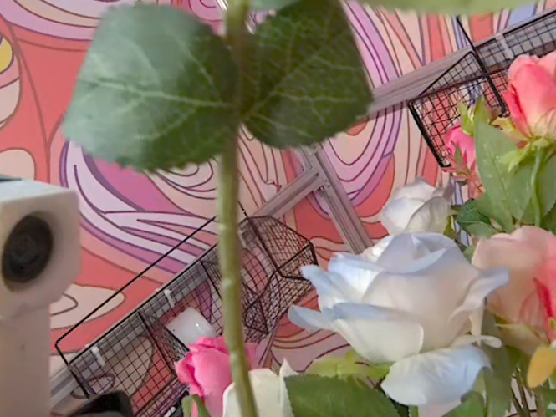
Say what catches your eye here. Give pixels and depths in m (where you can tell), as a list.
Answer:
- bouquet (544, 172): 0.405 m
- long green stem (232, 268)

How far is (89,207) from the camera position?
2.863ft

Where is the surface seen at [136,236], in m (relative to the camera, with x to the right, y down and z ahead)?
(-0.225, 0.038, 0.905)

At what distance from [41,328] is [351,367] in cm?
14.3

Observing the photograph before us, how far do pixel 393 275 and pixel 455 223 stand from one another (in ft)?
0.993

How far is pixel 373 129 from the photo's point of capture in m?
0.953

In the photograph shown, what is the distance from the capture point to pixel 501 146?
0.425 meters

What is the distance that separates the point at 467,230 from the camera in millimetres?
497

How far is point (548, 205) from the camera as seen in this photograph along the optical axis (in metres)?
0.408

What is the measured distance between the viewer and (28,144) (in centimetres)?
83.7

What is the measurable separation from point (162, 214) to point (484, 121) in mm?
610

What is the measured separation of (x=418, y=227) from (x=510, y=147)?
11.0 cm

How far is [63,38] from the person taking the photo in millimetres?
874

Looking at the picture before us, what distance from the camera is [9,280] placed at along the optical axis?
15.8 centimetres

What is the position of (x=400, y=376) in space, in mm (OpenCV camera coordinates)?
(49, 62, 230)
